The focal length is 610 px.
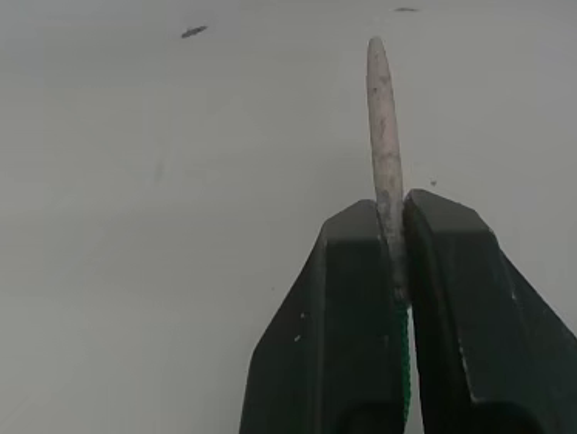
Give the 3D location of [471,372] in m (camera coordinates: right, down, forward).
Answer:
(0.019, 0.016, 0.062)

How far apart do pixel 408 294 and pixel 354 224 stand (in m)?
0.013

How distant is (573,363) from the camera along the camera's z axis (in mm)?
64

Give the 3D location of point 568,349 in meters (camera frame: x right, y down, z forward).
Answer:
(0.030, 0.014, 0.065)

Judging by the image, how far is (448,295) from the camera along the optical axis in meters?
0.070

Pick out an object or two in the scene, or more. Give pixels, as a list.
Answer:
- lace (381, 139)

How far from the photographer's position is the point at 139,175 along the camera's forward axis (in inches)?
6.33

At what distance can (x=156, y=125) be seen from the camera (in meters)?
0.168

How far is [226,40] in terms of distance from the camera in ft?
0.590

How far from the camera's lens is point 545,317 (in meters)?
0.068

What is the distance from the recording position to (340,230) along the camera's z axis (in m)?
0.083

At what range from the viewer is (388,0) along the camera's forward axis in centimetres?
17.9
